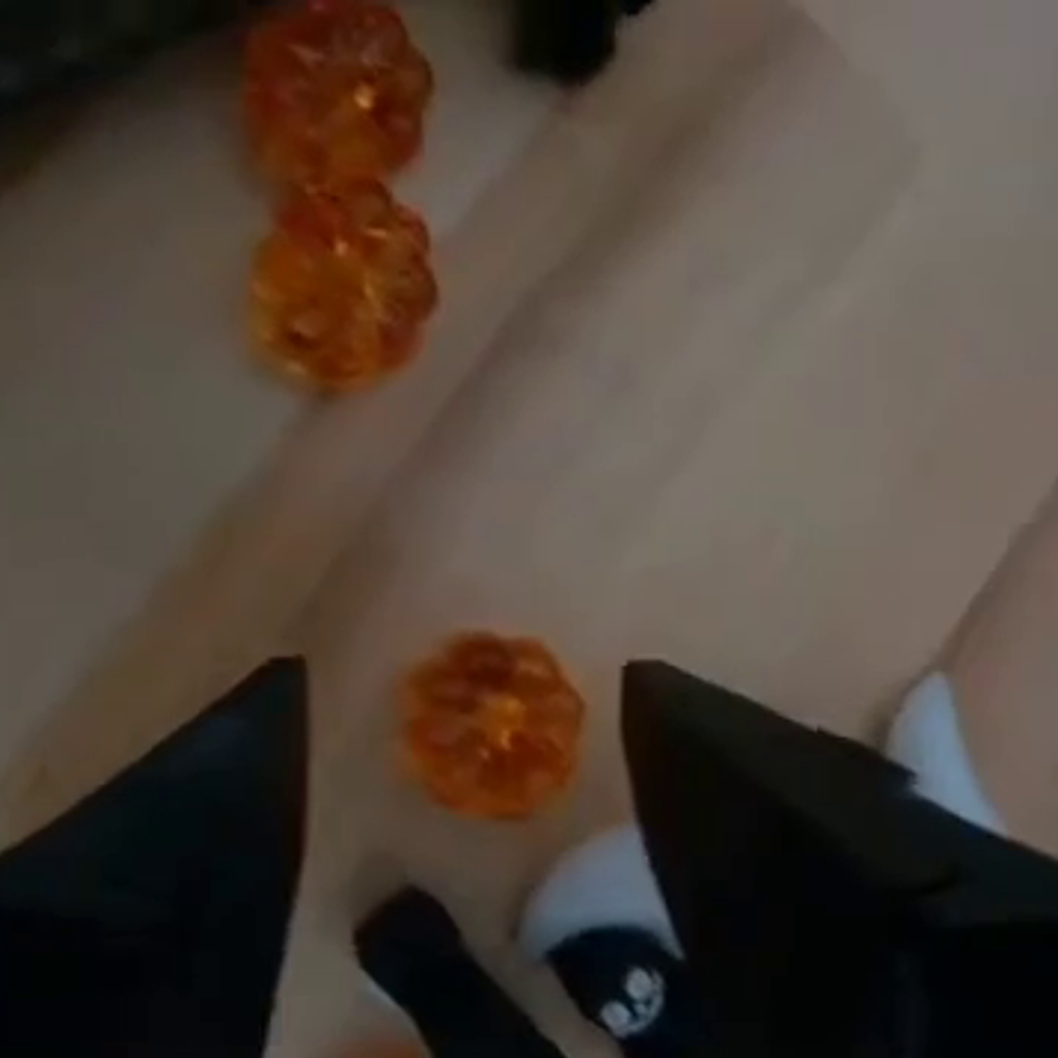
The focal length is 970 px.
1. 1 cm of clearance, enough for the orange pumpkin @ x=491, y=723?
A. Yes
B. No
B
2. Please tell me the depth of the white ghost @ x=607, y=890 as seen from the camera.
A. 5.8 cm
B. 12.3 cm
B
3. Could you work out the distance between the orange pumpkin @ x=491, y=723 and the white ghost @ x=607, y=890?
2.9 cm.
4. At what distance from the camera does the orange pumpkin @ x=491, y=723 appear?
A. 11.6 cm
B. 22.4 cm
A
